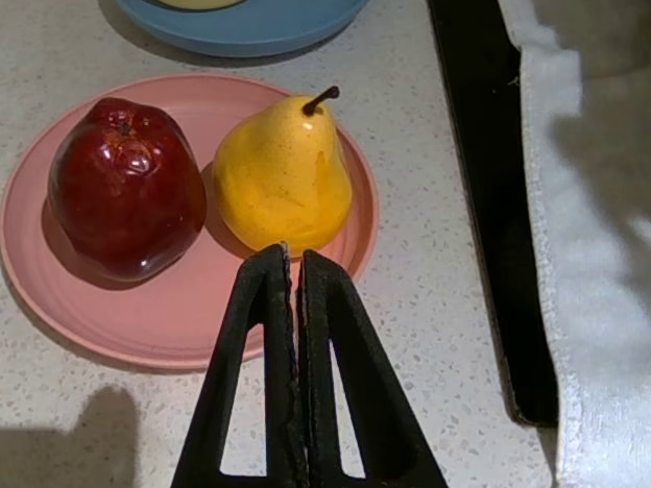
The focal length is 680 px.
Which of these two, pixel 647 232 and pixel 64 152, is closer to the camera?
pixel 64 152

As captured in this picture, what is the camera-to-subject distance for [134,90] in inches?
16.67

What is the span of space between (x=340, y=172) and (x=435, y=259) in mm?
88

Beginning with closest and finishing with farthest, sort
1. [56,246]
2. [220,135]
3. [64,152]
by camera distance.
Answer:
1. [64,152]
2. [56,246]
3. [220,135]

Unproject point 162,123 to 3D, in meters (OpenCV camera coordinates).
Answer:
(-0.075, -0.055, 0.310)

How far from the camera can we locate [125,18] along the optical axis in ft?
1.66

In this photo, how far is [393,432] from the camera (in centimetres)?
9.7

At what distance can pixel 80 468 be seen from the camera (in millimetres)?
295

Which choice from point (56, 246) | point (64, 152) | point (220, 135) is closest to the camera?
point (64, 152)

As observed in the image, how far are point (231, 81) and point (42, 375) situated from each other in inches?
8.68

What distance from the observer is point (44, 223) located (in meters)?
0.36

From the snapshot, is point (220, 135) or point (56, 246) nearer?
point (56, 246)

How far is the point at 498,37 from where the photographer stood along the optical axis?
52.2 centimetres

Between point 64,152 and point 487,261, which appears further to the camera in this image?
point 487,261

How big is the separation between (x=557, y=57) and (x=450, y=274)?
0.19m

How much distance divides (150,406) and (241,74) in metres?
0.26

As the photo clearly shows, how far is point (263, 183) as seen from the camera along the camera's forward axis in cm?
33.0

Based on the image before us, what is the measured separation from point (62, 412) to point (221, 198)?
0.13m

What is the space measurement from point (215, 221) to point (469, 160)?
6.59 inches

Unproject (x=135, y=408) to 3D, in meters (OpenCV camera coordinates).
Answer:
(-0.093, 0.080, 0.317)

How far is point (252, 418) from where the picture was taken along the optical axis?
31.6 cm

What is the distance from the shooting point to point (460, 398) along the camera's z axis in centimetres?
34.5

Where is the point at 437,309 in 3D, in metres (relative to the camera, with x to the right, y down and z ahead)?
(0.059, 0.036, 0.377)
